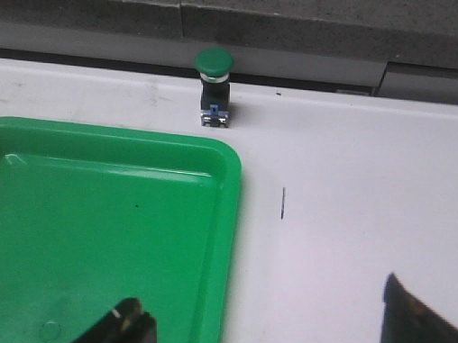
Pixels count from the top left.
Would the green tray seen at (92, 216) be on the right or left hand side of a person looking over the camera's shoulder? Left
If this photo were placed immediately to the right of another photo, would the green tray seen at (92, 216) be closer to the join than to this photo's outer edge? Yes
